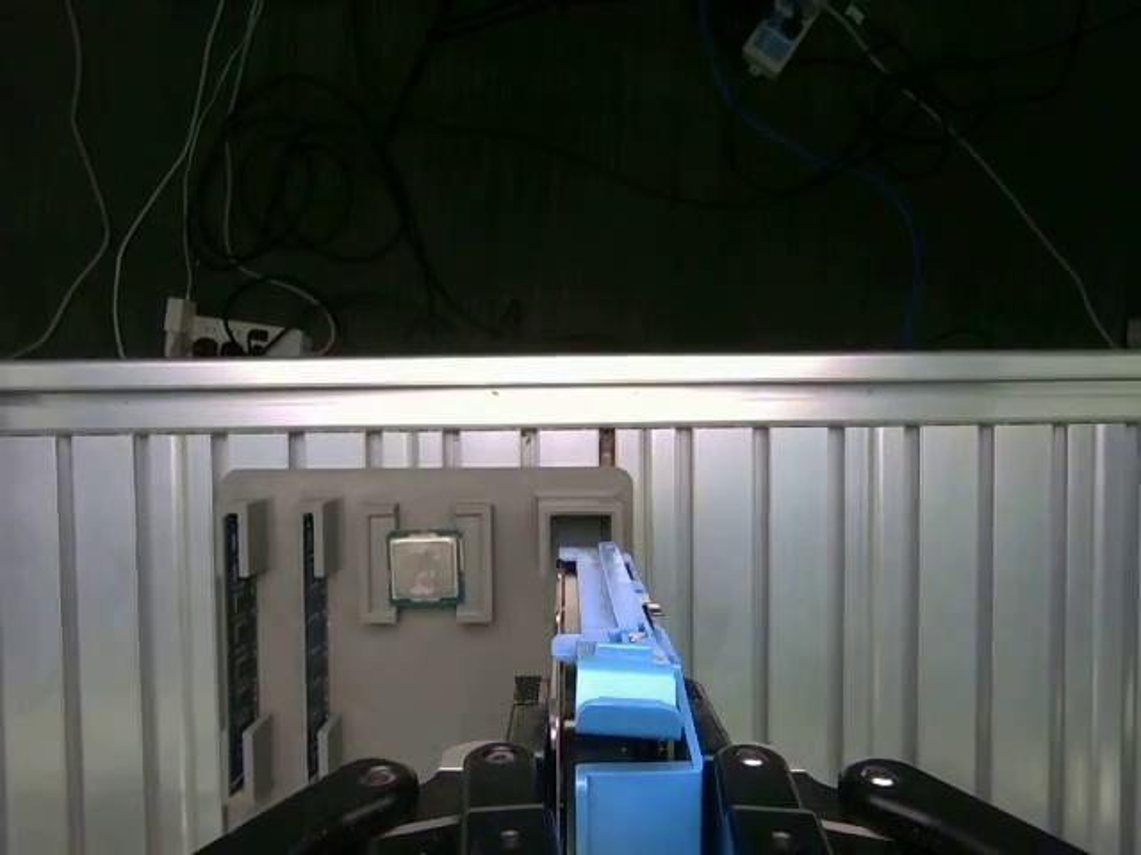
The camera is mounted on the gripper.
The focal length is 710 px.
From the image, the width of the processor is estimated at 3.7 cm.
As the crow flies, the processor near (x=425, y=567) to the disk near (x=615, y=668) is 22.9 cm.
